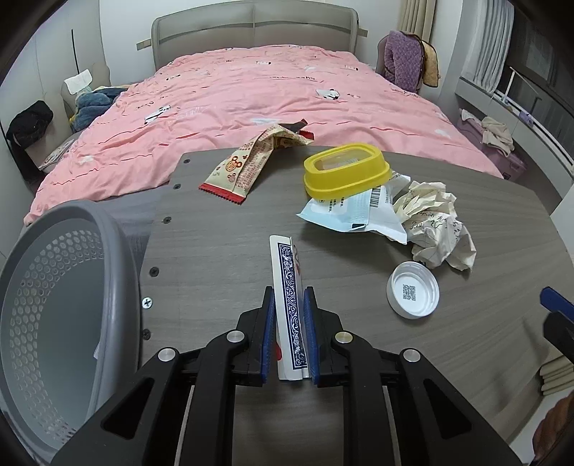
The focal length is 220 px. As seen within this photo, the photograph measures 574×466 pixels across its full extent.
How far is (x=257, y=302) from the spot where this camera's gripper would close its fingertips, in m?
0.019

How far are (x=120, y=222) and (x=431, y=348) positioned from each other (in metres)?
0.492

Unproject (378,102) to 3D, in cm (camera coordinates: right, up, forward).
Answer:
(31.3, 49.3, 60.2)

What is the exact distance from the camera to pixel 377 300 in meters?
0.135

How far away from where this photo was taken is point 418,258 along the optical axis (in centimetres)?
14.5

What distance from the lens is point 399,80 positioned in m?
1.021

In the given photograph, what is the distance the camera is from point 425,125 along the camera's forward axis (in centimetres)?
54.6

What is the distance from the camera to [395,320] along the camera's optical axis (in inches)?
5.01

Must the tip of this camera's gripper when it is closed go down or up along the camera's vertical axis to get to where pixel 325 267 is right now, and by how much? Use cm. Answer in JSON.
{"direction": "up", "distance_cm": 2.0}

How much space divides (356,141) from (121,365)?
0.491 m

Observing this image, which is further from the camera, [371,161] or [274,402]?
[371,161]

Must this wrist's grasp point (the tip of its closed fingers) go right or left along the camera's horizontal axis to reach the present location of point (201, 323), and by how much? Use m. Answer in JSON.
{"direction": "left", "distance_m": 0.053}

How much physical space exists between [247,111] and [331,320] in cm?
57.4

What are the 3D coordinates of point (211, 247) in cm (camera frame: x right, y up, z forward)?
(-5.5, -0.2, 15.2)

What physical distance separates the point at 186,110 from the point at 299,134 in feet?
1.688

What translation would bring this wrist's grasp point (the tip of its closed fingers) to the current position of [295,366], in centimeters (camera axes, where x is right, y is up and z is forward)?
(0.4, -2.5, -3.4)

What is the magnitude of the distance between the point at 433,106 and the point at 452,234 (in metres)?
1.089

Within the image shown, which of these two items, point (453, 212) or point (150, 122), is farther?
point (150, 122)

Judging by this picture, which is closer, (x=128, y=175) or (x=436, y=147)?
(x=128, y=175)

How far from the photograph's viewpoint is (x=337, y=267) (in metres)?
0.148

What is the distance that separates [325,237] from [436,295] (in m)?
0.093

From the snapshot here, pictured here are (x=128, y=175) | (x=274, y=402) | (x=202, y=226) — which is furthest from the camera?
(x=128, y=175)

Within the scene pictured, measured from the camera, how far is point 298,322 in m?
0.109

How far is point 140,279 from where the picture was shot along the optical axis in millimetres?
133

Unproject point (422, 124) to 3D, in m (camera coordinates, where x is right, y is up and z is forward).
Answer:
(0.440, 0.397, 0.548)

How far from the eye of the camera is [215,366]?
0.062 meters

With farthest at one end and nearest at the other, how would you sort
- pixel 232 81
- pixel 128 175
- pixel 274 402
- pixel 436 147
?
pixel 232 81 → pixel 436 147 → pixel 128 175 → pixel 274 402
